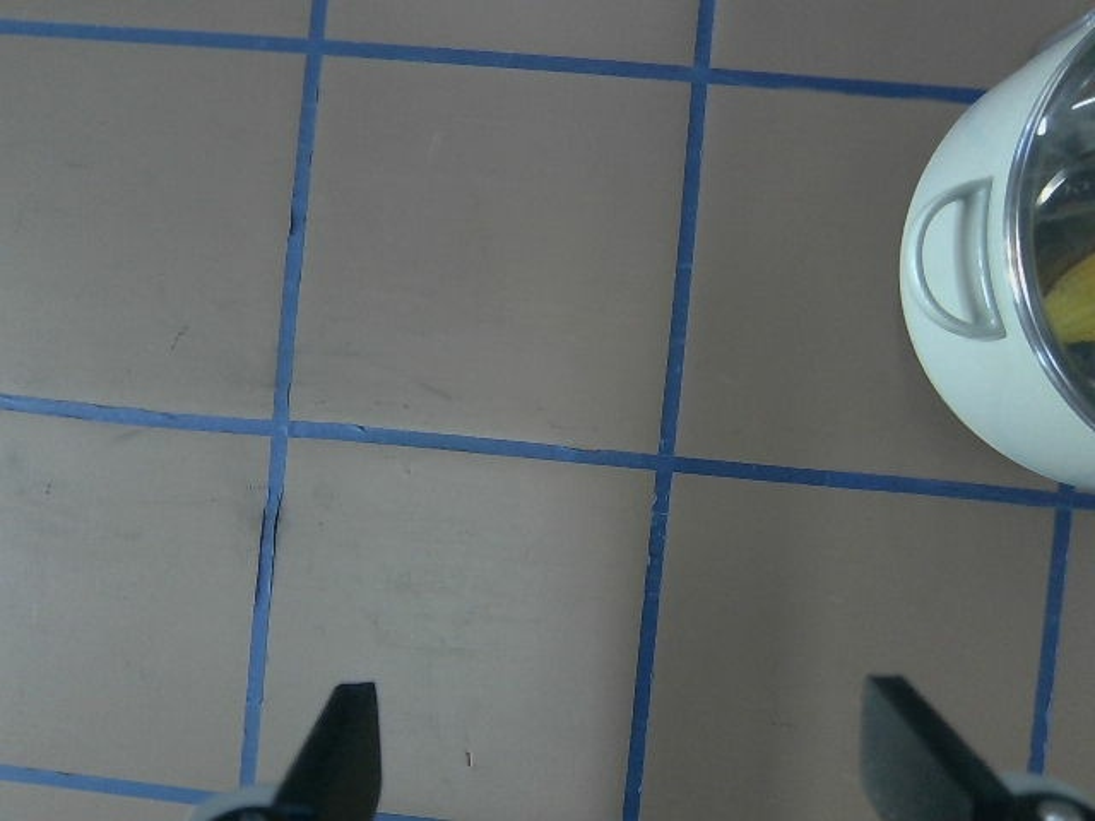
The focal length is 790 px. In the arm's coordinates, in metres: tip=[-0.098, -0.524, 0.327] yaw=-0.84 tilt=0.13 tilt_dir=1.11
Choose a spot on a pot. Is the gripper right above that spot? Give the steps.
Pot: at (1010, 324)
Where the gripper would land: (598, 512)
Error right in the image ≈ 0.181 m
Error up in the image ≈ 0.097 m
Image right, in the arm's axes = (cos(yaw), sin(yaw)) = (cos(-0.84), sin(-0.84)) = (0.667, -0.745)
Image up, in the arm's axes = (-sin(yaw), cos(yaw)) = (0.745, 0.667)
Move = error right × image right + error up × image up = 0.181 × (0.667, -0.745) + 0.097 × (0.745, 0.667) = (0.193, -0.070) m
New position = tip + move = (-0.098, -0.524) + (0.193, -0.070) = (0.095, -0.594) m
Distance to move = √(0.193² + (-0.070)²) = 0.205 m
Lined up (within 0.02 m)? 0.205 ≥ 0.02, so no
